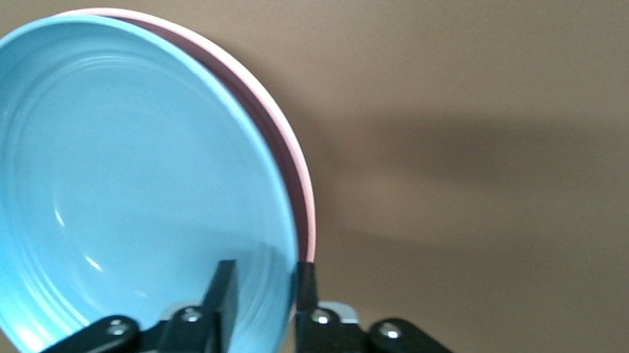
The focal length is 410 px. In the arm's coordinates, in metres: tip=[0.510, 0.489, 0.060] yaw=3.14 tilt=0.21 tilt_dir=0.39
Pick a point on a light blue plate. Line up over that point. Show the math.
Light blue plate: at (114, 173)
Going straight down, the gripper lands at: (280, 258)
Error right in the picture ≈ -0.089 m
Error up in the picture ≈ 0.034 m
Picture right, in the arm's axes = (cos(yaw), sin(yaw)) = (cos(3.14), sin(3.14)) = (-1.000, 0.002)
Picture up, in the arm's axes = (-sin(yaw), cos(yaw)) = (-0.002, -1.000)
Move = error right × picture right + error up × picture up = -0.089 × (-1.000, 0.002) + 0.034 × (-0.002, -1.000) = (0.089, -0.034) m
Target = tip + move = (0.510, 0.489) + (0.089, -0.034) = (0.599, 0.455) m
Length of the move = √(0.089² + (-0.034)²) = 0.095 m
Lined up before the move (within 0.02 m)? 0.095 ≥ 0.02, so no
